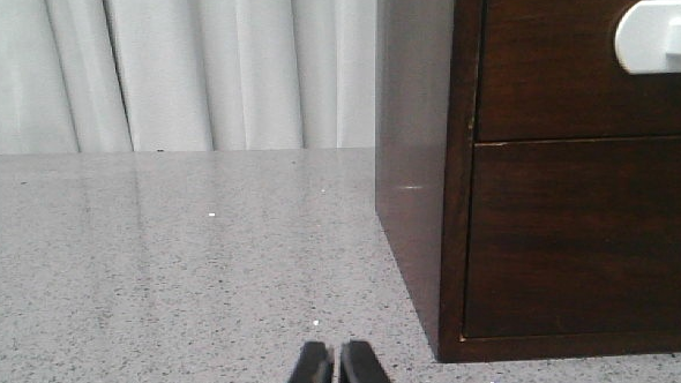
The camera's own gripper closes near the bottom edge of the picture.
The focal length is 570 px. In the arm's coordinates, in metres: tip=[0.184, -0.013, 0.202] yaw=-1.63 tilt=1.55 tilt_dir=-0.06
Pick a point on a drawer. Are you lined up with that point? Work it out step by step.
Drawer: pixel (589, 53)
Going straight down, the gripper lands: below the image
Gap right in the image ≈ 0.113 m
Gap up in the image ≈ 0.158 m
Image right, in the arm's axes = (cos(yaw), sin(yaw)) = (cos(-1.63), sin(-1.63)) = (-0.059, -0.998)
Image up, in the arm's axes = (-sin(yaw), cos(yaw)) = (0.998, -0.059)
Move = gap right * image right + gap up * image up = 0.113 * (-0.059, -0.998) + 0.158 * (0.998, -0.059) = (0.151, -0.122) m
New position = tip + move = (0.184, -0.013) + (0.151, -0.122) = (0.335, -0.135) m
Distance to move = sqrt(0.151^2 + (-0.122)^2) = 0.194 m
Lined up (within 0.02 m)? 0.194 >= 0.02, so no
